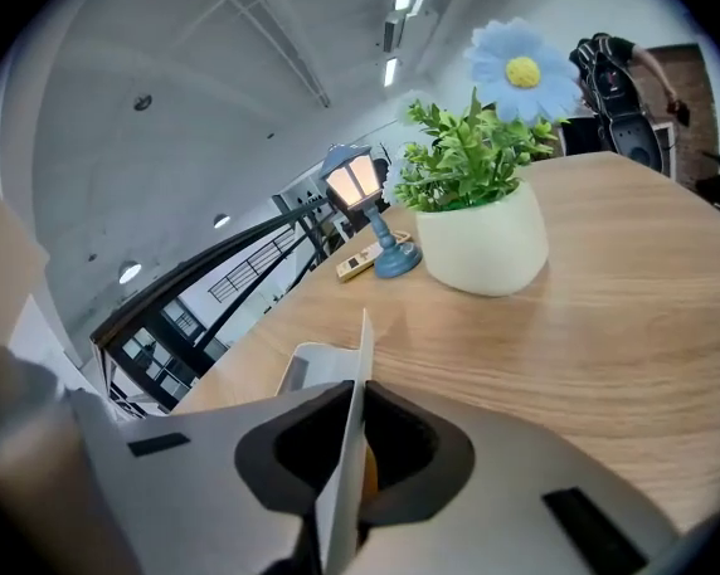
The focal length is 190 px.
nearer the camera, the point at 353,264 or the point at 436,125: the point at 436,125
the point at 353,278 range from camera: 33.3 cm
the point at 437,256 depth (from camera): 17.5 cm
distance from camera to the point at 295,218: 148.2 cm
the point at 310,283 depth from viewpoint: 44.0 cm
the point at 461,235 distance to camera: 13.7 cm
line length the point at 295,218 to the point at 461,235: 157.2 cm
